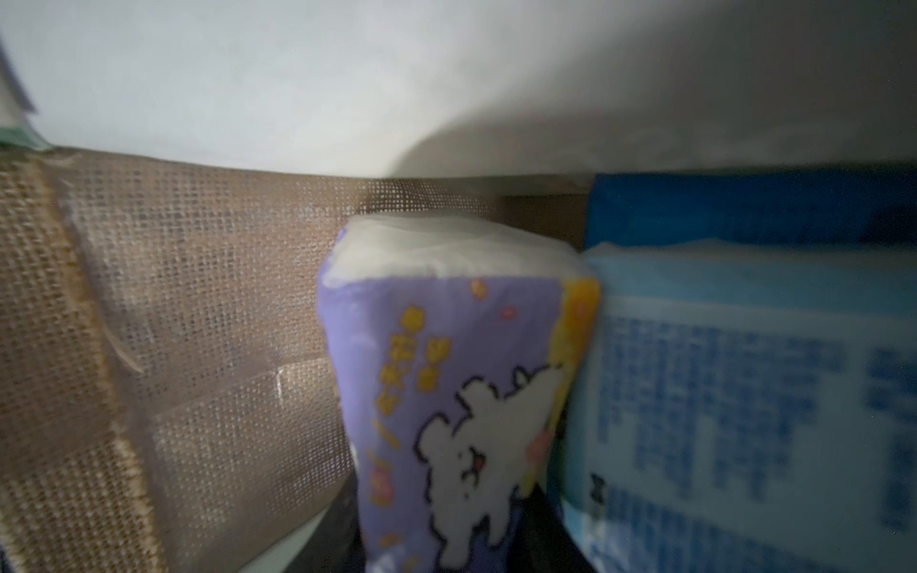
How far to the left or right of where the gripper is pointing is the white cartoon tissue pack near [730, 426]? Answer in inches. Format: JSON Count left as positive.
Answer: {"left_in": -1.6}
